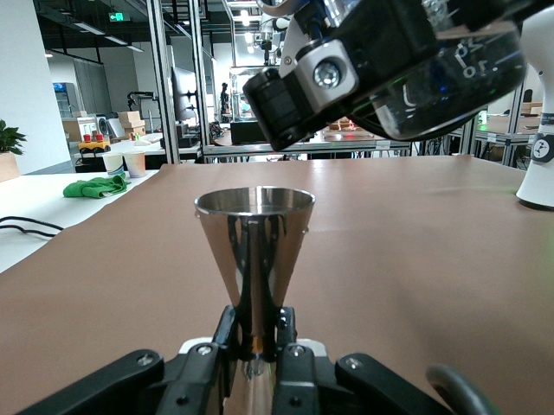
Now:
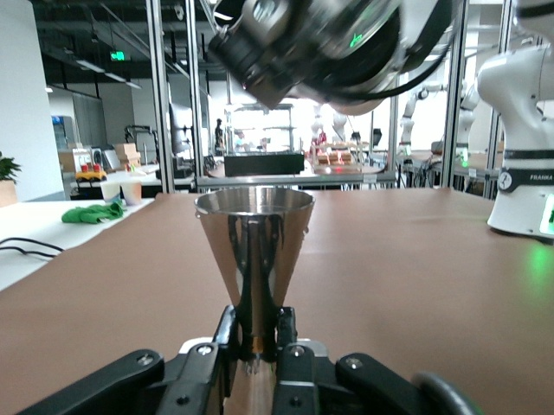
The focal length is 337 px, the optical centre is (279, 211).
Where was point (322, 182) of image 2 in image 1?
[332, 150]
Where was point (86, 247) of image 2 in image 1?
[87, 225]
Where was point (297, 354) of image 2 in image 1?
on the gripper
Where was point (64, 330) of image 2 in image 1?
[60, 323]
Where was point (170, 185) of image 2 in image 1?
[175, 155]
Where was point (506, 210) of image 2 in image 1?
[540, 181]
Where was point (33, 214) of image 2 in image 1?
[35, 188]
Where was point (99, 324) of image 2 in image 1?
[97, 315]
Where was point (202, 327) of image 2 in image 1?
[209, 319]
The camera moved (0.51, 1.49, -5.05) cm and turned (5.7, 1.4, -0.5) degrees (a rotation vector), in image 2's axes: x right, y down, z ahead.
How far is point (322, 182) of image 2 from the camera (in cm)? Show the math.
In image 1: (332, 150)
Lens distortion: small
With the camera's turn undone = (332, 150) rotated by (-5.7, -1.4, 0.5) degrees = (323, 185)
Parallax in y = 185 - 182 = 3 px, too small to triangulate
Depth ≈ 197.2 cm
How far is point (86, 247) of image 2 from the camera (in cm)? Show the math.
In image 1: (87, 225)
Lens distortion: small
With the camera's turn undone = (87, 225) rotated by (-5.7, -1.4, 0.5) degrees = (74, 258)
Parallax in x = 74 - 86 = -12 px
Pixels from centre = 74 - 279 = -205 px
Depth = (focal length · move right - pixels from centre · move ahead) / parallax = (337 · 0.51 - (-205) · (-5.05)) / (-12) = (171.87 - 1035.25) / (-12) = -863.38 / (-12) = 71.9 cm
